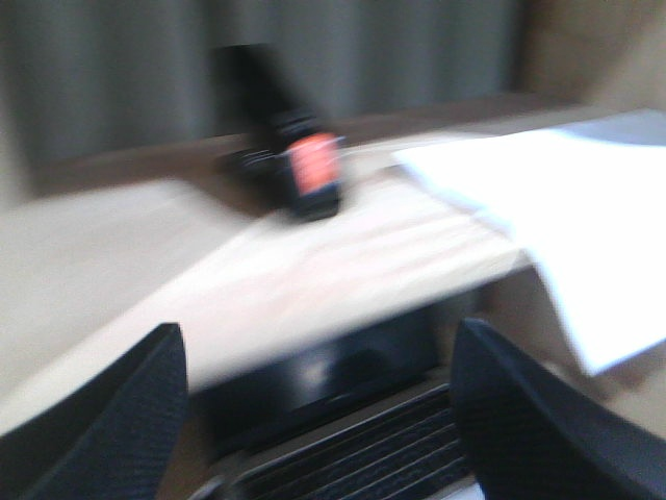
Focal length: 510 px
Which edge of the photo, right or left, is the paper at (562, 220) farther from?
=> Left.
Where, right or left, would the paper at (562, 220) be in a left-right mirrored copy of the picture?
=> Left.
